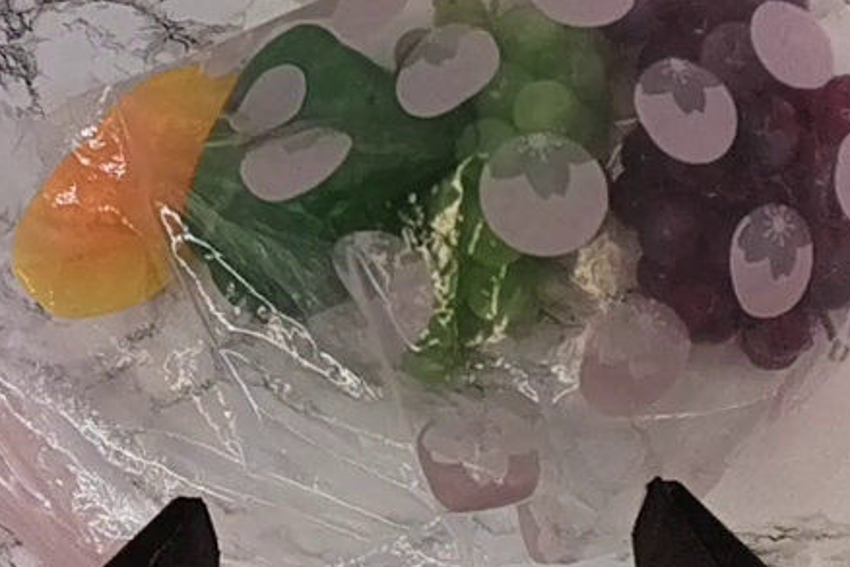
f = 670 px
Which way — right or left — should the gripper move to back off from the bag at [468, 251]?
Left
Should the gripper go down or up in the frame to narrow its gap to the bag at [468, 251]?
Up
